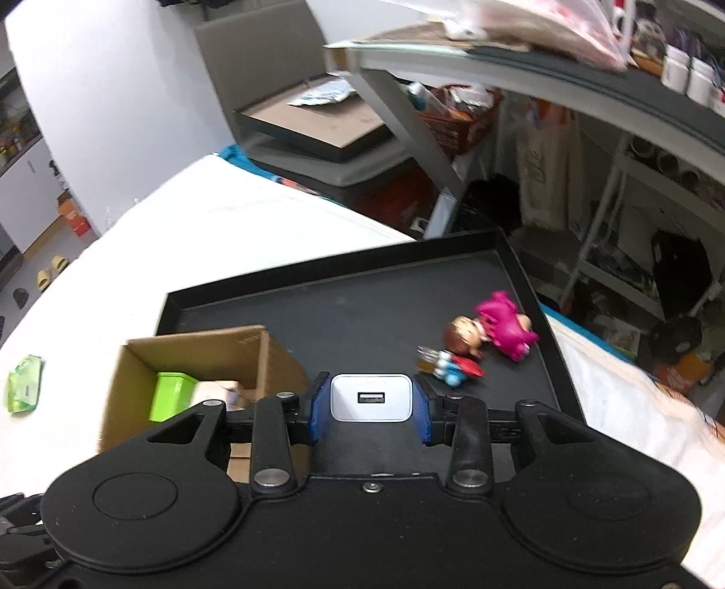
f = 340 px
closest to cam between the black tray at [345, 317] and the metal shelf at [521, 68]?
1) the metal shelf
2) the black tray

1

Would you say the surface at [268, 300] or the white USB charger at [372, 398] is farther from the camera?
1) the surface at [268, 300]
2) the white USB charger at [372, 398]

1

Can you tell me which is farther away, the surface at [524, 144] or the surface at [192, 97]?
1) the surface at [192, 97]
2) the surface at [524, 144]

1

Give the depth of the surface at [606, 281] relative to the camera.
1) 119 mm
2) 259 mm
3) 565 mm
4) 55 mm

3

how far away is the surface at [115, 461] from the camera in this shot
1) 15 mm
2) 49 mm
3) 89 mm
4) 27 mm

2

